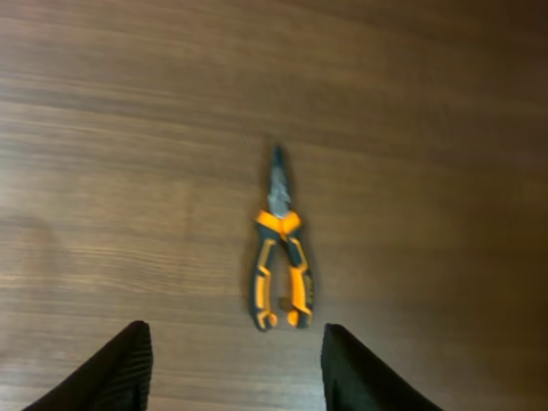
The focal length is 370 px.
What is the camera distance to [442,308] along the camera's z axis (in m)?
0.39

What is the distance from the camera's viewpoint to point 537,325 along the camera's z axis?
16.46 inches

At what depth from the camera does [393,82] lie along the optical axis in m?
0.36

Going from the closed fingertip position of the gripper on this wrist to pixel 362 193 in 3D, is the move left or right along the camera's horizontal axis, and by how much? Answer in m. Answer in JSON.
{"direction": "right", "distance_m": 0.092}

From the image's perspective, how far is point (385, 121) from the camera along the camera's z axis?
1.191 ft

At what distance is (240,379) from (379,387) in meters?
0.30

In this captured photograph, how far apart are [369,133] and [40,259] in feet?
1.03

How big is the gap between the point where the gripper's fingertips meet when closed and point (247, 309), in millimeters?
249

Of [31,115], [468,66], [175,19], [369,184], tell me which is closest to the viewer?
[31,115]

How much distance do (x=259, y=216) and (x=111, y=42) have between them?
7.65 inches

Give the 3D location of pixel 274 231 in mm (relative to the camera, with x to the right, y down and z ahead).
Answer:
(0, 22, 320)

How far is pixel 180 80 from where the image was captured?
31.2 cm

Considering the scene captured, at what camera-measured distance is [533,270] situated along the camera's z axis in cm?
41.4

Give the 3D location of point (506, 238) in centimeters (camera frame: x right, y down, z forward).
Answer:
(23.7, 3.4, 40.3)

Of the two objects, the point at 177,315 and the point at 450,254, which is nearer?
the point at 177,315

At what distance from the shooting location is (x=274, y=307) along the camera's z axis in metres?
0.34

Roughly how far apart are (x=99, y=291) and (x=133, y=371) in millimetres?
257

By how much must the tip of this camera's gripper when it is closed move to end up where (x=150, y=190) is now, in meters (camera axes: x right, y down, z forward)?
(-0.097, -0.048, 0.215)

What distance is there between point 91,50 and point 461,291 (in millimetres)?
415

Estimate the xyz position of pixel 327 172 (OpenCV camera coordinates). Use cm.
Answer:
(4.8, -3.0, 35.0)

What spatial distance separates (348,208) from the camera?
0.36m

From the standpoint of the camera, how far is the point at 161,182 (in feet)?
1.02

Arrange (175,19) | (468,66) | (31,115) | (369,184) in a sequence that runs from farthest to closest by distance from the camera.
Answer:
(468,66), (369,184), (175,19), (31,115)

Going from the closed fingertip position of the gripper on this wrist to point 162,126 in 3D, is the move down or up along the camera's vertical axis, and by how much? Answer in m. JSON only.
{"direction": "up", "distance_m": 0.103}

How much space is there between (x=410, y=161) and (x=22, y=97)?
350 mm

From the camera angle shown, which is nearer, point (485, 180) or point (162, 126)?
point (162, 126)
